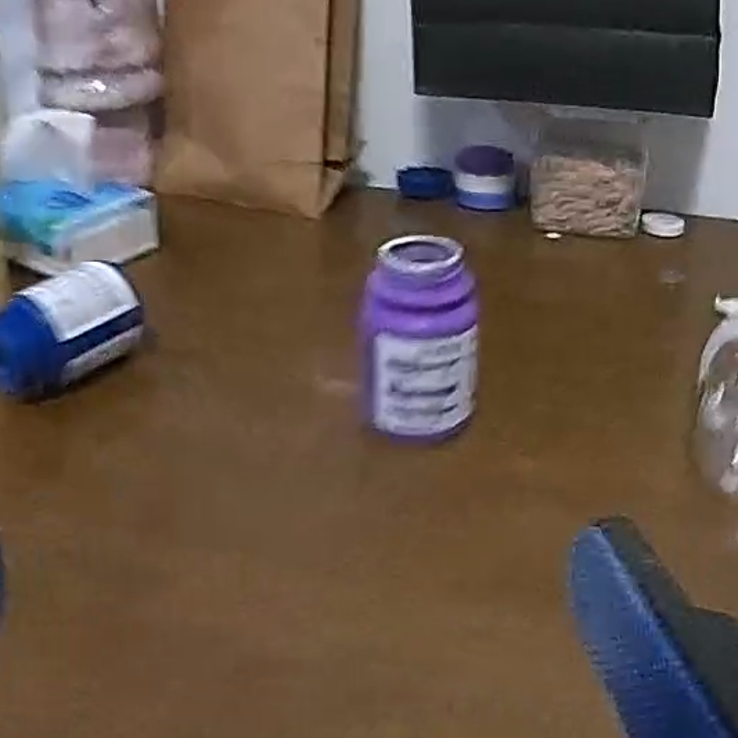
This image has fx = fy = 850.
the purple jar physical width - 2.4 inches
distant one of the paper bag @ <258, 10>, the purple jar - the paper bag
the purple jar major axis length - 4.3 inches
